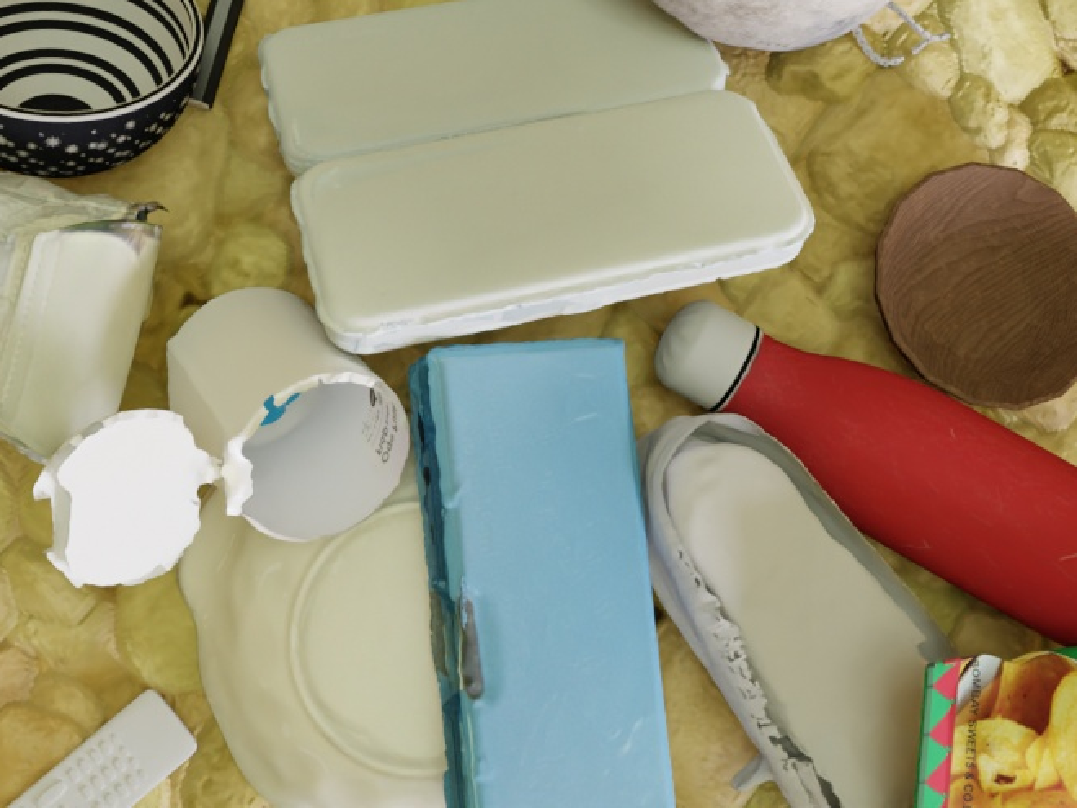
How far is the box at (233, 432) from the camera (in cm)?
59.5
